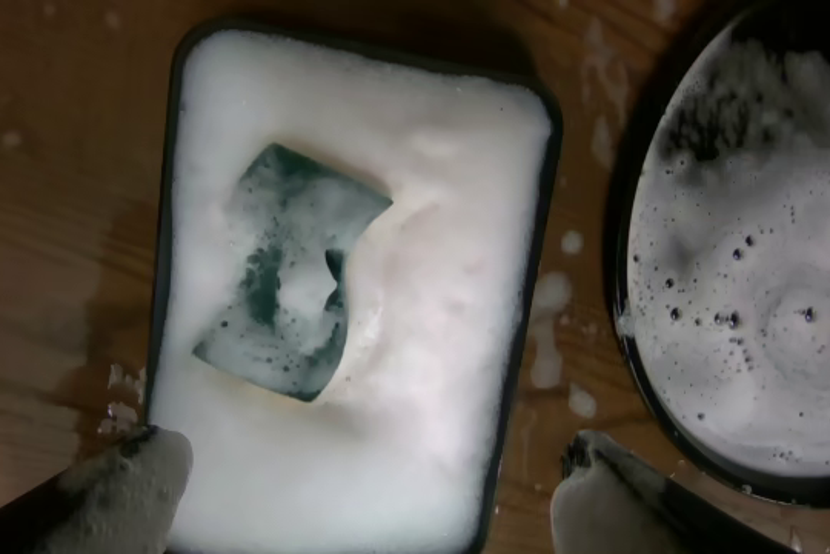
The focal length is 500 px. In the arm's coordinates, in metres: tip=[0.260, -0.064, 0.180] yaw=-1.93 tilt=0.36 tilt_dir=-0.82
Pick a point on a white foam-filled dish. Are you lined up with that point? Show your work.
White foam-filled dish: at (348, 471)
Spot straight below the gripper: (313, 305)
Gap right in the image ≈ 0.018 m
Gap up in the image ≈ -0.091 m
Image right, in the arm's axes = (cos(yaw), sin(yaw)) = (cos(-1.93), sin(-1.93)) = (-0.352, -0.936)
Image up, in the arm's axes = (-sin(yaw), cos(yaw)) = (0.936, -0.352)
Move = gap right * image right + gap up * image up = 0.018 * (-0.352, -0.936) + (-0.091) * (0.936, -0.352) = (-0.092, 0.015) m
Goal = tip + move = (0.260, -0.064) + (-0.092, 0.015) = (0.168, -0.049) m
Length of the move = sqrt((-0.092)^2 + 0.015^2) = 0.093 m
Lined up (within 0.02 m)? 0.093 >= 0.02, so no
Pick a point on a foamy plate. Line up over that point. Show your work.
Foamy plate: at (801, 28)
Spot straight below the gripper: (313, 305)
Gap right in the image ≈ 0.290 m
Gap up in the image ≈ 0.156 m
Image right, in the arm's axes = (cos(yaw), sin(yaw)) = (cos(-1.93), sin(-1.93)) = (-0.352, -0.936)
Image up, in the arm's axes = (-sin(yaw), cos(yaw)) = (0.936, -0.352)
Move = gap right * image right + gap up * image up = 0.290 * (-0.352, -0.936) + 0.156 * (0.936, -0.352) = (0.044, -0.326) m
Goal = tip + move = (0.260, -0.064) + (0.044, -0.326) = (0.304, -0.390) m
Length of the move = sqrt(0.044^2 + (-0.326)^2) = 0.329 m
Lined up to begin with (within 0.02 m)? 0.329 >= 0.02, so no
